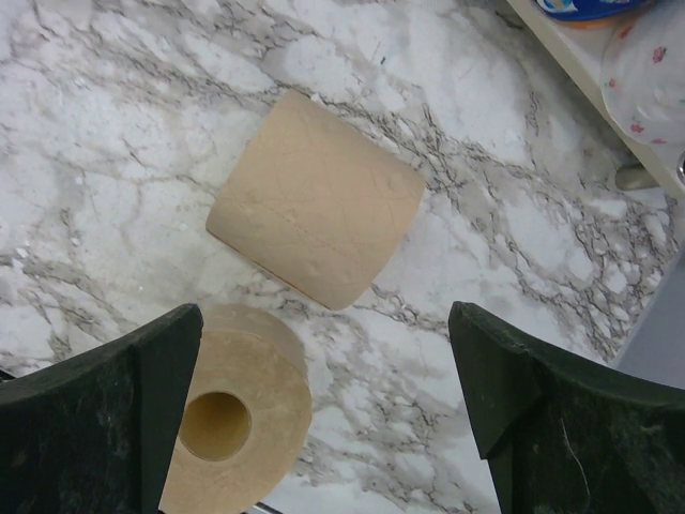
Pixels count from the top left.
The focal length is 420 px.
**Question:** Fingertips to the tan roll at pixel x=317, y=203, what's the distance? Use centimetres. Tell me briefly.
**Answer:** 11.1cm away.

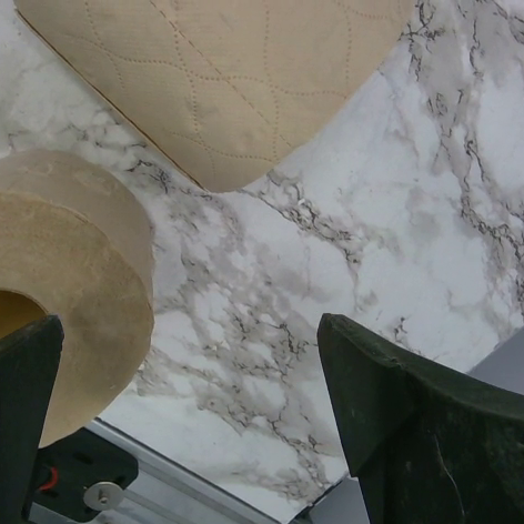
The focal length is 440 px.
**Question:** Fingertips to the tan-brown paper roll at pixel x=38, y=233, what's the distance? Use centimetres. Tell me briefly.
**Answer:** 6.0cm away.

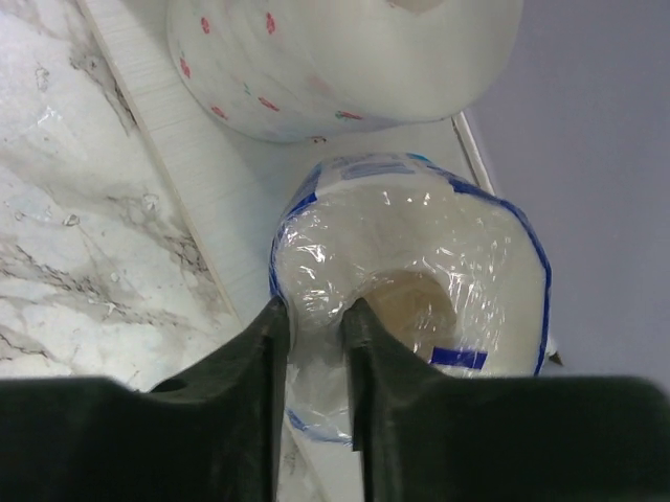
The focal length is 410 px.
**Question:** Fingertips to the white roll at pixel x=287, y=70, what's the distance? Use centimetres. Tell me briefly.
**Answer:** 8.0cm away.

